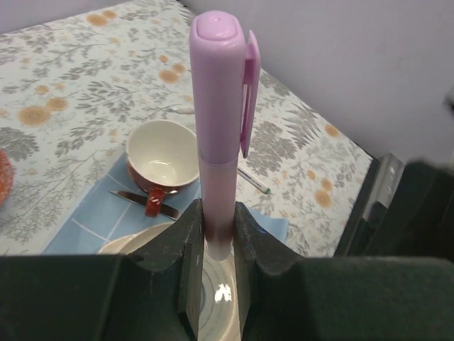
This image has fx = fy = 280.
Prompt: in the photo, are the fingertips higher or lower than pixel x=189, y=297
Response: Higher

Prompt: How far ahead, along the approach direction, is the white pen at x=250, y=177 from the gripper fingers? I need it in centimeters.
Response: 23.8

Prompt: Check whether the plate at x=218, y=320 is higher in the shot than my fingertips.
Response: No

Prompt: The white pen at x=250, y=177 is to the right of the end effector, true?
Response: Yes

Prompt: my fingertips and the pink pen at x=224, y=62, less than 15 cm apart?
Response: Yes

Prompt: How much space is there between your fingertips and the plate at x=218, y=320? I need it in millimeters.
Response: 271

